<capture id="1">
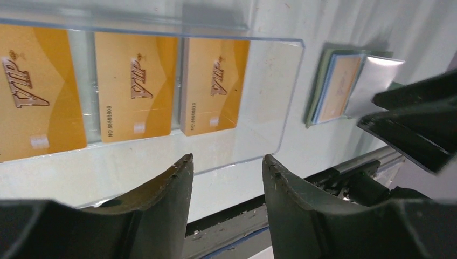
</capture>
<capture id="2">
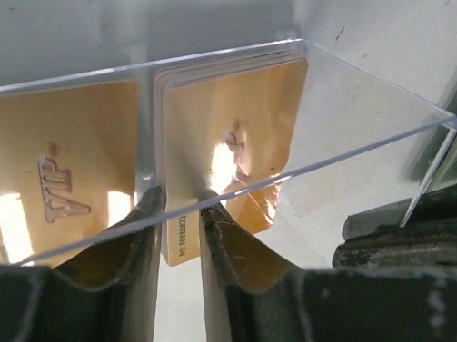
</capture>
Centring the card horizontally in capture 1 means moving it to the right.
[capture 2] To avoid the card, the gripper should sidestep right.
